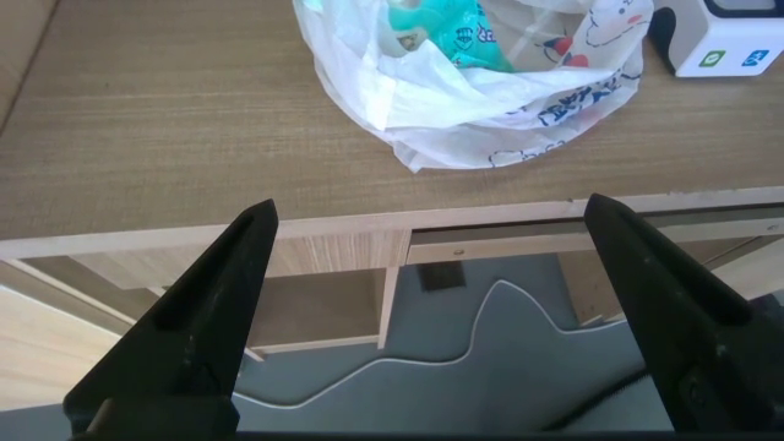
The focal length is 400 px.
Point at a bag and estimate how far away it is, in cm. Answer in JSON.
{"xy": [491, 91], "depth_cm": 26.8}
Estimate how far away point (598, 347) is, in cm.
97.0
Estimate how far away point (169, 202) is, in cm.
28.2
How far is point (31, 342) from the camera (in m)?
0.42
